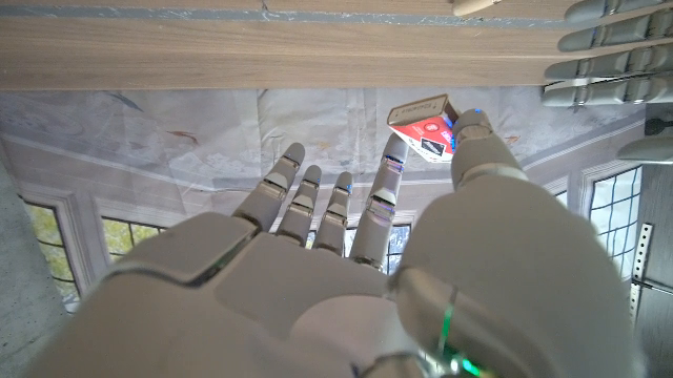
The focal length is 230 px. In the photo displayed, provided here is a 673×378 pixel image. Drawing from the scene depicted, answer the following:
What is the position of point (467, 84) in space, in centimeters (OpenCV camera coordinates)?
(30.2, -24.9, 55.7)

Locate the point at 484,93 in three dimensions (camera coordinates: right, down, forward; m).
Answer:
(0.365, -0.243, 0.595)

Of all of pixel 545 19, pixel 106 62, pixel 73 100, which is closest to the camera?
pixel 545 19

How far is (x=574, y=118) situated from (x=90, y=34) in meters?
1.002

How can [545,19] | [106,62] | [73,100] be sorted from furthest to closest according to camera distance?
[73,100] → [106,62] → [545,19]

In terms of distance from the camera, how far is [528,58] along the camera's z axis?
419mm

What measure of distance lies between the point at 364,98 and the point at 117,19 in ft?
1.352

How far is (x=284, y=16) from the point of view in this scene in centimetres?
25.5

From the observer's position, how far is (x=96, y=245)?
49.8cm

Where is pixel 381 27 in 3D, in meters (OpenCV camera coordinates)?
(0.050, -0.194, 0.290)

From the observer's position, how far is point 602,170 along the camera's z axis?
2.185 ft

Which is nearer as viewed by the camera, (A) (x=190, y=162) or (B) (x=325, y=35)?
(B) (x=325, y=35)

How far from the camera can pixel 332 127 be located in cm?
53.1

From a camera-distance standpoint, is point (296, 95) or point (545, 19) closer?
point (545, 19)

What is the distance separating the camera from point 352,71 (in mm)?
431

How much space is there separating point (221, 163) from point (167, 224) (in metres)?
0.169

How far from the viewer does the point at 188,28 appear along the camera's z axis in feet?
0.878

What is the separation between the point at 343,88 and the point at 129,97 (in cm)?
43.0

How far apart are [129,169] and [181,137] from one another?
0.119 meters

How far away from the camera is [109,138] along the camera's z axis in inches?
18.27

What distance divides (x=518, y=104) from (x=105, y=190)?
0.984m

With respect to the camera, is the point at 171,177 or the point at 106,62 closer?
the point at 106,62

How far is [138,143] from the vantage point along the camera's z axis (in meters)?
0.472
